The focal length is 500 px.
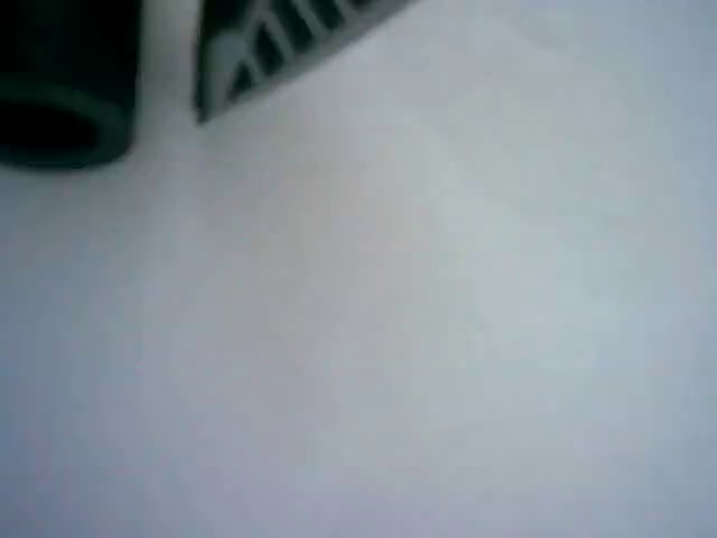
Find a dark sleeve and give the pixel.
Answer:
(55,90)

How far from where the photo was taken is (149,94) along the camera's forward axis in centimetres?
12.0
